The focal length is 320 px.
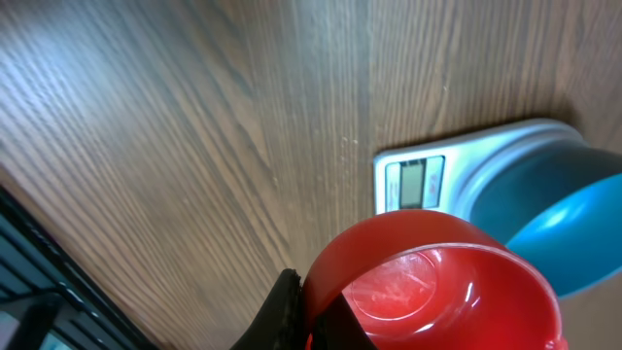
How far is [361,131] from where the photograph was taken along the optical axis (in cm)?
27.8

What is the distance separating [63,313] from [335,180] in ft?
0.993

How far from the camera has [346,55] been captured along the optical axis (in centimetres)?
23.6

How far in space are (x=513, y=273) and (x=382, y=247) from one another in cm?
4.3

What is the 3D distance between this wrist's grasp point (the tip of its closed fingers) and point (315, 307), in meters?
0.023

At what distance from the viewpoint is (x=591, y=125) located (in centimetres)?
33.0

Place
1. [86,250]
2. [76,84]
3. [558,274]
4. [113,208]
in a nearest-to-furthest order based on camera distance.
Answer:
[76,84]
[113,208]
[86,250]
[558,274]

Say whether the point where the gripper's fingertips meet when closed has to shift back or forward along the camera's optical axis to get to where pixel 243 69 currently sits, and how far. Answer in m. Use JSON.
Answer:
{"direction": "forward", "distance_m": 0.132}

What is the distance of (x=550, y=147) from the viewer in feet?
0.891

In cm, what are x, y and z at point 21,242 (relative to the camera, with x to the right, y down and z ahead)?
(-23.9, 5.5, 25.7)

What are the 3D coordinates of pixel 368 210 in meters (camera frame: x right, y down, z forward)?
(0.061, 0.037, 0.340)

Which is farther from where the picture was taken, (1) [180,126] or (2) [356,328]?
(1) [180,126]

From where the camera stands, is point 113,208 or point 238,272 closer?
point 113,208

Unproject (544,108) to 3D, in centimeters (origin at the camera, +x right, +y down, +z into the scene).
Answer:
(22.6, -6.5, 30.3)

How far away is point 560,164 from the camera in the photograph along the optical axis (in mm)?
248

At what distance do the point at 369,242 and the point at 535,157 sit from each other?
0.259 metres

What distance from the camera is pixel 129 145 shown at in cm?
24.4

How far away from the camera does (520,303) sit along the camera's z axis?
0.097 metres

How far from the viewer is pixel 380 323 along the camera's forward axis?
4.23 inches

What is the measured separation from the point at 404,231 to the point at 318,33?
18.2 centimetres

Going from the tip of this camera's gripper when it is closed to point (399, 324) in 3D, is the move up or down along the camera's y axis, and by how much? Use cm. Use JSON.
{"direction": "down", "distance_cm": 1.8}

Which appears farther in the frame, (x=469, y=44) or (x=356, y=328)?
(x=469, y=44)

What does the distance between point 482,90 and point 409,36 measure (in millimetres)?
93

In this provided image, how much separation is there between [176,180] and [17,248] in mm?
143

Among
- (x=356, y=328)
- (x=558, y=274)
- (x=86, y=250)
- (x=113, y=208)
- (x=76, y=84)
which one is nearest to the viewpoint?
(x=356, y=328)

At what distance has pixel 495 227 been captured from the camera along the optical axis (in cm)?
26.3

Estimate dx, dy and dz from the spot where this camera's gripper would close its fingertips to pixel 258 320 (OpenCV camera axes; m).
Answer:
(-0.010, -0.004, -0.031)
